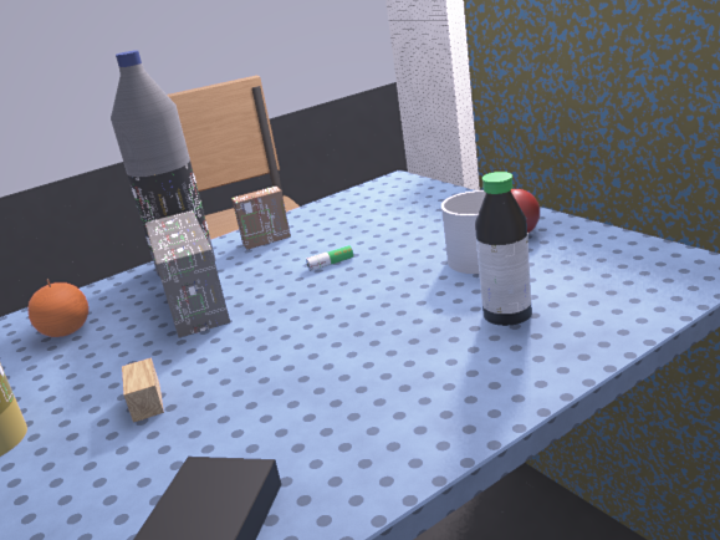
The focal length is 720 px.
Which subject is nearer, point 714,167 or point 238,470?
point 238,470

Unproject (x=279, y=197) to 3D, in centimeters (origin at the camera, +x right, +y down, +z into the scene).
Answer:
(-12.2, -11.0, 108.9)

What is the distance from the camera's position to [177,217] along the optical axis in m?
0.974

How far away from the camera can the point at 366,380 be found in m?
0.730

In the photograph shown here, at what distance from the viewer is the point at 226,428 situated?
27.23 inches

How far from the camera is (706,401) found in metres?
1.208

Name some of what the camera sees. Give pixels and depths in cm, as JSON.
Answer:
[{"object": "block", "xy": [142, 390], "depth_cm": 71.6}, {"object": "bottle", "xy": [153, 148], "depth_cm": 96.2}, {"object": "box", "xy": [188, 274], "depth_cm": 84.8}]

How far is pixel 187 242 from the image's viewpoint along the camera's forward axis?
881mm

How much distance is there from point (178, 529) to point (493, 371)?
0.330m

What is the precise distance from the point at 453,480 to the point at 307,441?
0.475 ft

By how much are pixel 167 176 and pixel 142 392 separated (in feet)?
1.199

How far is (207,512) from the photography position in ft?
1.805

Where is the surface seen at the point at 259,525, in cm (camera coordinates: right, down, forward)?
(-7.8, 19.8, 56.0)

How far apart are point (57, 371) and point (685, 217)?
3.028 ft

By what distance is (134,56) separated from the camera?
0.943 metres

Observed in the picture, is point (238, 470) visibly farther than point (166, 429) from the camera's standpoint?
No

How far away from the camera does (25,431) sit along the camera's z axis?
737mm
